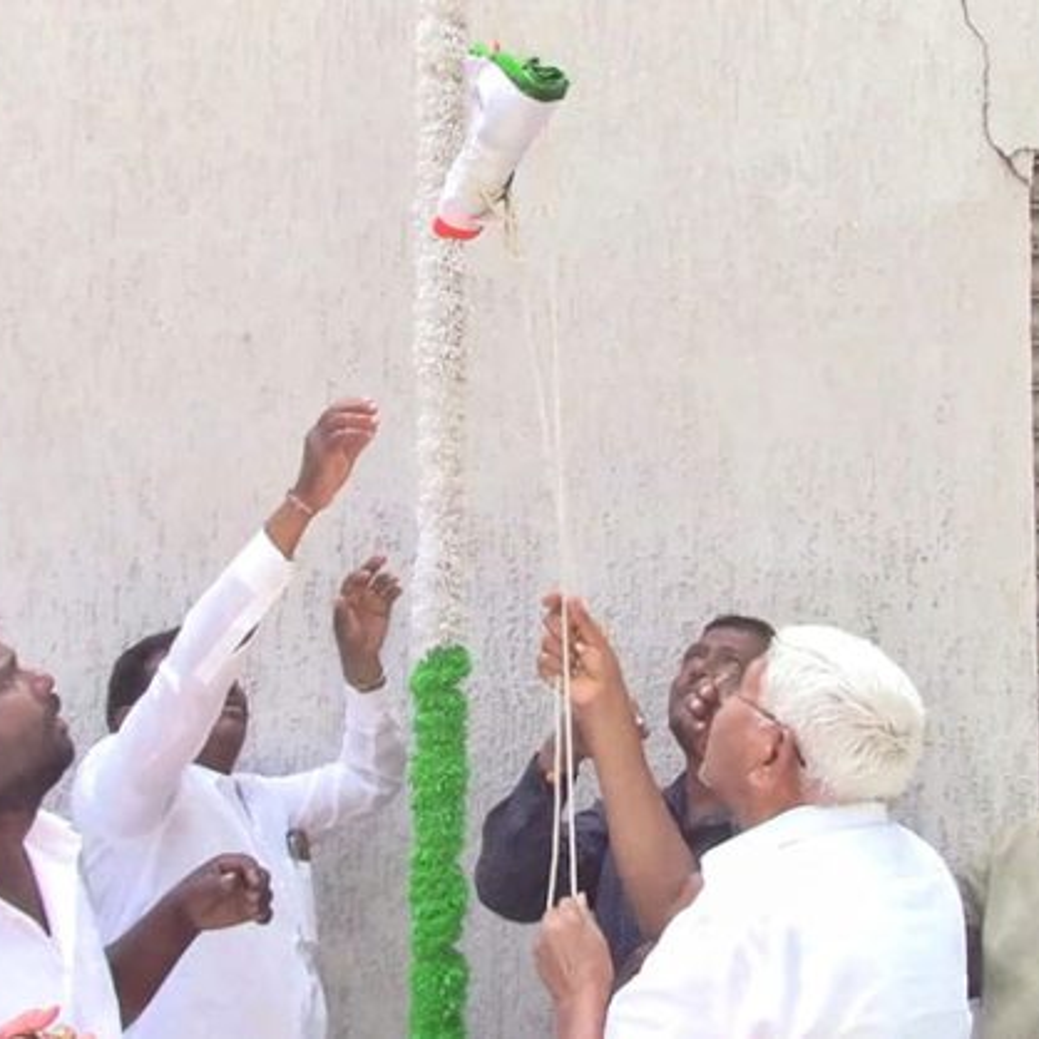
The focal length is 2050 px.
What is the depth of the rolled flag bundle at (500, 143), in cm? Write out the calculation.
Edges: (506, 50), (467, 242)
Actual size ≈ 28.7 cm
Apparent size = √((506 - 467)² + (242 - 50)²) = 196 px
Distance = focal length × actual size / apparent size = 2050 × 28.7 / 196 = 300.2 cm
